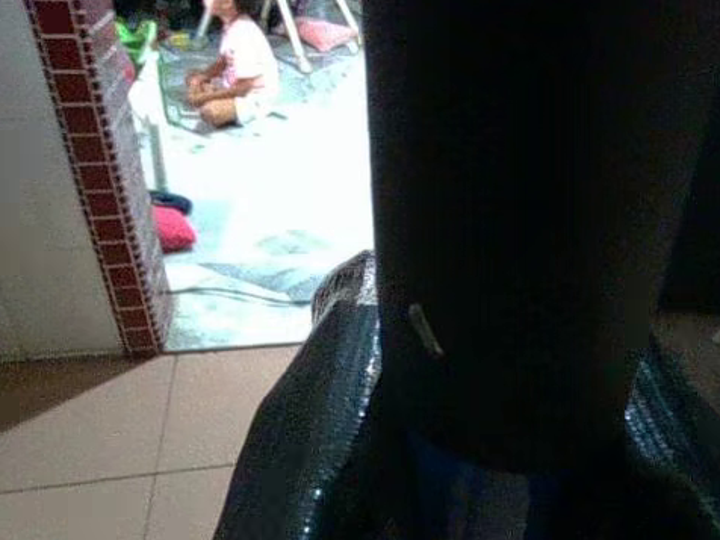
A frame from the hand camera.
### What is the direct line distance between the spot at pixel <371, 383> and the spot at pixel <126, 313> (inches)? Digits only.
48.3

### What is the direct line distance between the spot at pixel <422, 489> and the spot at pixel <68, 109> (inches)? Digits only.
41.0

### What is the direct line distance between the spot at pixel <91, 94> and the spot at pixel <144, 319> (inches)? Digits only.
17.5

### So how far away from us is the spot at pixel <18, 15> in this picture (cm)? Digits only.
88.4

